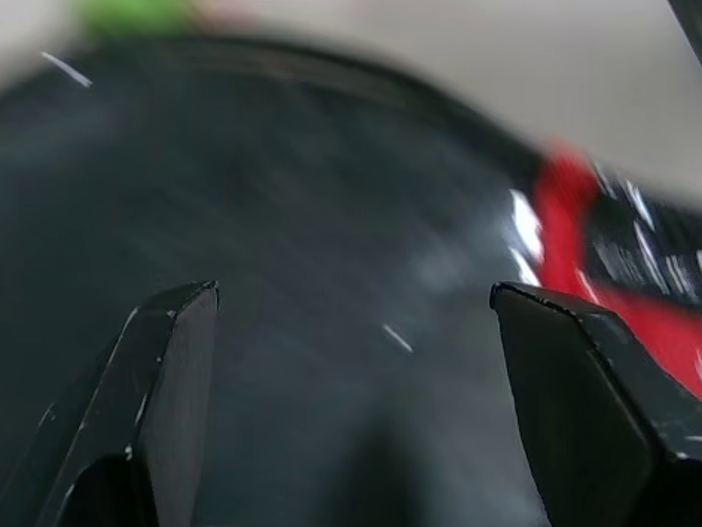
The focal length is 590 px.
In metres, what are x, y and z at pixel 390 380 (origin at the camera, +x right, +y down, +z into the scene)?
(0.009, 0.026, 0.134)

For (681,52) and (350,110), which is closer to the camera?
(350,110)

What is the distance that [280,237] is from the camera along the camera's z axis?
0.495 ft

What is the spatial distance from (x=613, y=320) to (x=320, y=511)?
0.064 meters

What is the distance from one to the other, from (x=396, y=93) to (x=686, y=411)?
14.8 cm

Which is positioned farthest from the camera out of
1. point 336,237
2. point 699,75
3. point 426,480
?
point 699,75

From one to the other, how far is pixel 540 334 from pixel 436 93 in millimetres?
130

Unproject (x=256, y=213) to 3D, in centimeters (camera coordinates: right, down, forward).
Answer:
(-2.5, -1.3, 15.4)

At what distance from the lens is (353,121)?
0.181 metres

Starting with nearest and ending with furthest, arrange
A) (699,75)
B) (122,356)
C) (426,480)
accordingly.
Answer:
(122,356), (426,480), (699,75)

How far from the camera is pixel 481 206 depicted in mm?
172

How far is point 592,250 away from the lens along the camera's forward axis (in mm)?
157

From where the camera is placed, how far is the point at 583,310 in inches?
3.26

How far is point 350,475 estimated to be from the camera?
4.63 inches

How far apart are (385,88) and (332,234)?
2.59 inches

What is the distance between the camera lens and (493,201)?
0.570ft

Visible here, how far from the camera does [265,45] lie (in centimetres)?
19.5

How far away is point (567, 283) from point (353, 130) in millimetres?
75

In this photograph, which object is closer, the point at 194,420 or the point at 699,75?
the point at 194,420

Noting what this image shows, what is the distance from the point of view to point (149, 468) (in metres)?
0.063

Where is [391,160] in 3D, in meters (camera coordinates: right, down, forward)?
(0.012, -0.031, 0.175)
